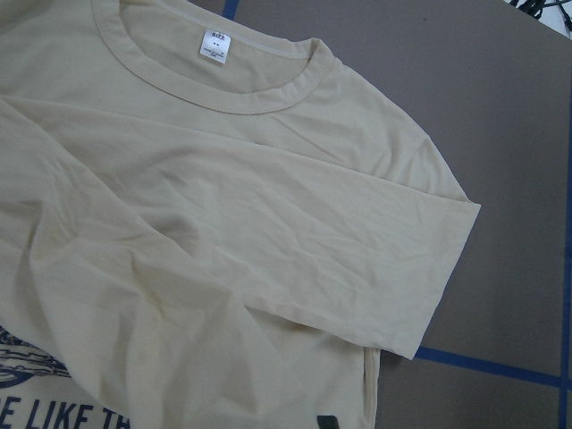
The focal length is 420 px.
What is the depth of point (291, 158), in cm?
33.3
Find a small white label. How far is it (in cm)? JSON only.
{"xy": [215, 45], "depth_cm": 32.9}
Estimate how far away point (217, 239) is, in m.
0.297
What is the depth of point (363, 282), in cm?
32.9
